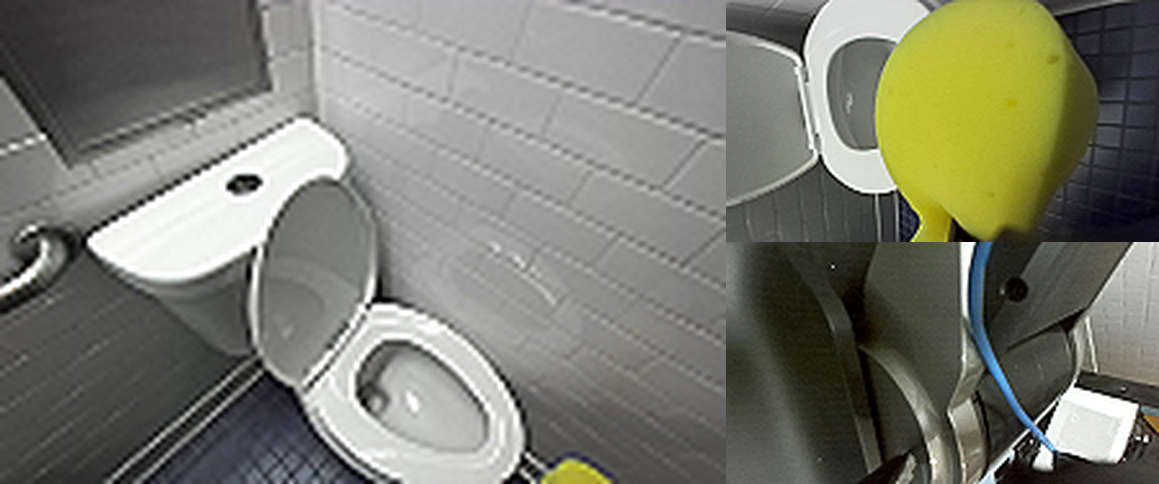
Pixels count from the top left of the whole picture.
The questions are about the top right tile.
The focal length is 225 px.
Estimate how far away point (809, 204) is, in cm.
85.5
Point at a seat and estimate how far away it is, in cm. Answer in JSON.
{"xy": [851, 171], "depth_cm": 47.0}
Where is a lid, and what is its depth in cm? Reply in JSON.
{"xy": [758, 116], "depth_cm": 51.0}
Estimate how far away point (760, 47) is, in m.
0.52
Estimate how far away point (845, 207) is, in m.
0.97
